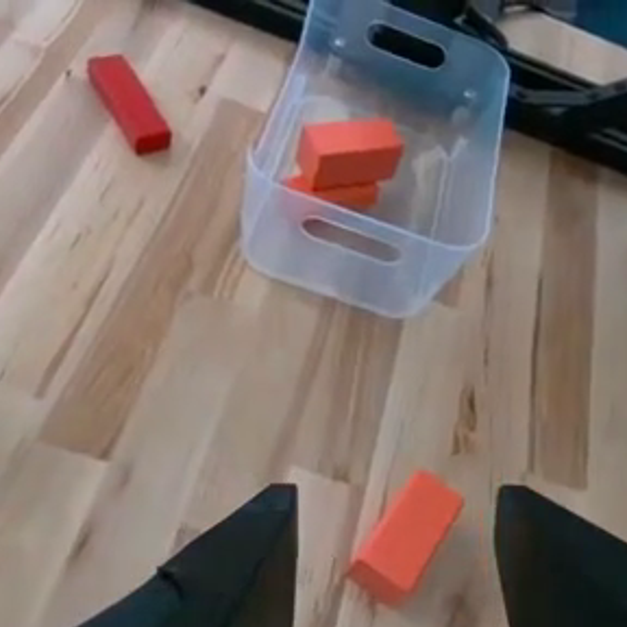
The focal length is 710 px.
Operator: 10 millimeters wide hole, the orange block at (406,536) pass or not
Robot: No
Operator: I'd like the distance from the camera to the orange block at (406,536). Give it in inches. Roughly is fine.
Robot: 14 inches
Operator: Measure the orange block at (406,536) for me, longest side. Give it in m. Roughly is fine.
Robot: 0.07 meters
